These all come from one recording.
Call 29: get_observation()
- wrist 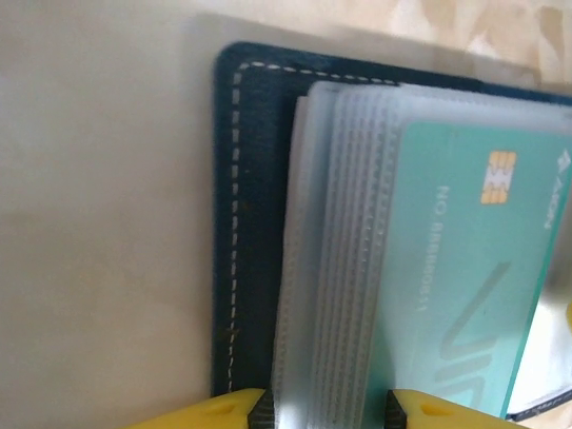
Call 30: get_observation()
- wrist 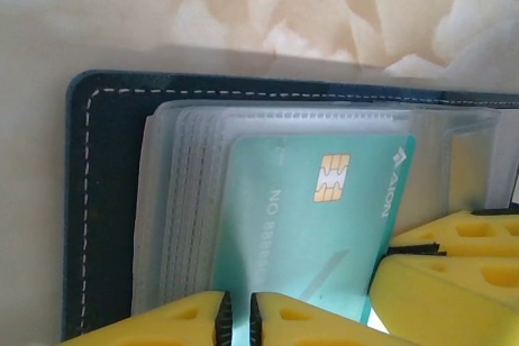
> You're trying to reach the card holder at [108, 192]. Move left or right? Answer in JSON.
{"result": "left"}
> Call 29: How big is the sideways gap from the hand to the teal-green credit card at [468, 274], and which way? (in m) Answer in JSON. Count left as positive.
{"left_m": -0.031}
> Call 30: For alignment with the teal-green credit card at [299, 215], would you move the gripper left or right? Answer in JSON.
{"result": "right"}
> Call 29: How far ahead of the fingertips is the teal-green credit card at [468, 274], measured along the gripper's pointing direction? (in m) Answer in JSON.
{"result_m": 0.012}
